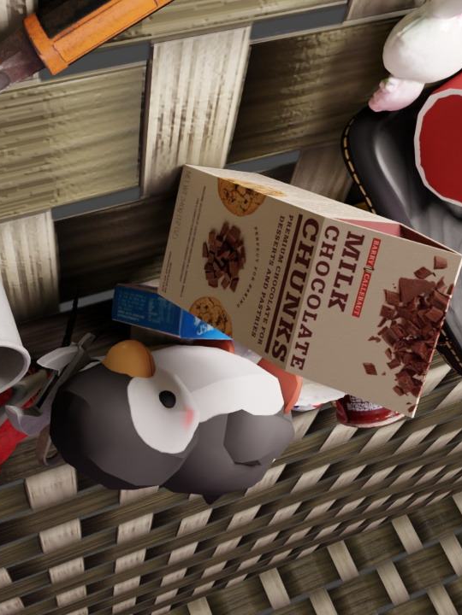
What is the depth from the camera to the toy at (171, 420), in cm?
59.4
